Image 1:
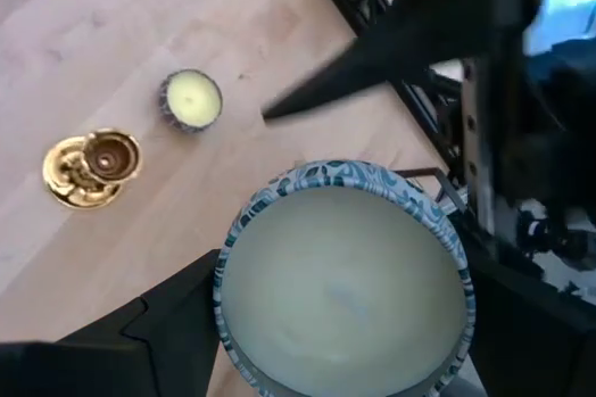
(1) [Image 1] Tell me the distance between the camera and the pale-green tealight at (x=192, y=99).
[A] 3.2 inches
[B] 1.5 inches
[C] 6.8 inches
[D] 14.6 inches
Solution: [D] 14.6 inches
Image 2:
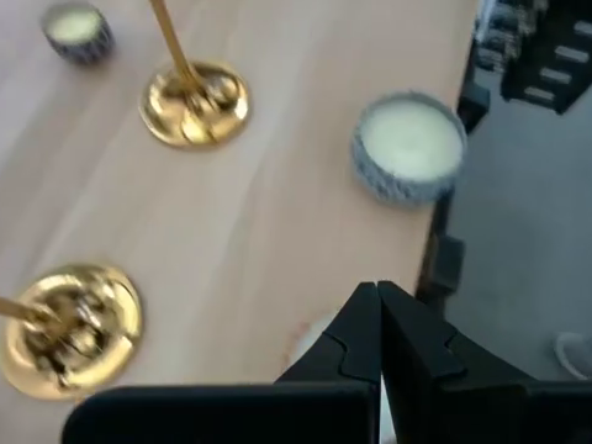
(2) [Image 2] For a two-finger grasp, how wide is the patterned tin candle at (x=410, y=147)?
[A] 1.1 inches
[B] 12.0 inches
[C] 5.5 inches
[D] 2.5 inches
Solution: [D] 2.5 inches
